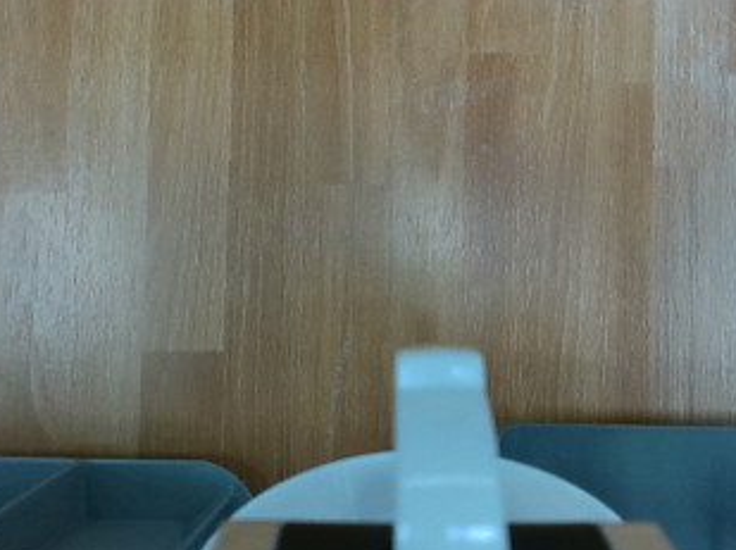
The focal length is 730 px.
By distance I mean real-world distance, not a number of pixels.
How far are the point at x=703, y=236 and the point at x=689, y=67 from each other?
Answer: 60 mm
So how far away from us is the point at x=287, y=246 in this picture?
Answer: 250 mm
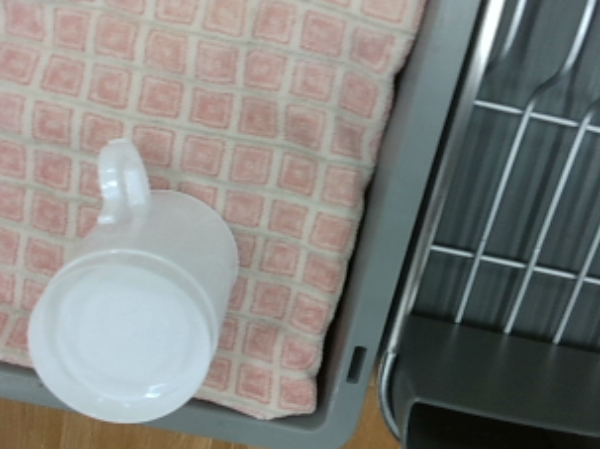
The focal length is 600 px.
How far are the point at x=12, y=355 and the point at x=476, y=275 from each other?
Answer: 252 mm
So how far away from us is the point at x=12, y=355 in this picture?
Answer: 295 mm
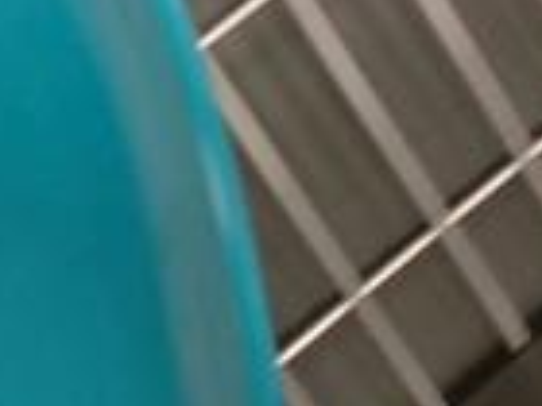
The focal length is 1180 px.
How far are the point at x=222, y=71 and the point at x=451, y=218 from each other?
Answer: 80 mm
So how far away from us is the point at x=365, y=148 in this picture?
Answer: 339 mm
